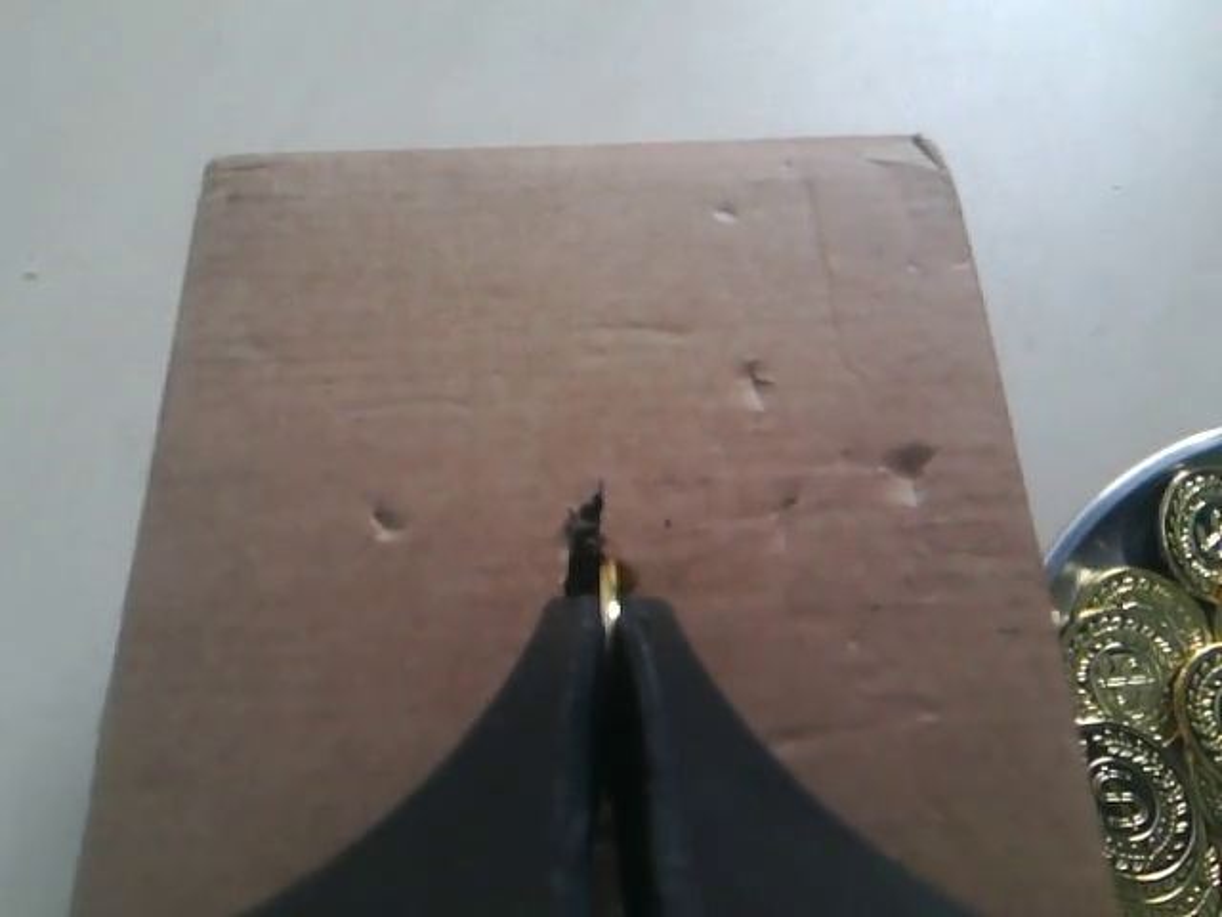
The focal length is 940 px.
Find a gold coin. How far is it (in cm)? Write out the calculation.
Location: (1190, 514)
Edge pixels: (1190, 470), (1190, 591)
Span in pixels = 591 - 470 = 121 px
True span: about 3.0 cm
Depth = focal length * true span / span in pixels = 940 * 3.0 / 121 = 23.3 cm
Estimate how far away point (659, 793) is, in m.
0.07
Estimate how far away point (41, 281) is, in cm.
28.5
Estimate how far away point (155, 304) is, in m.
0.28
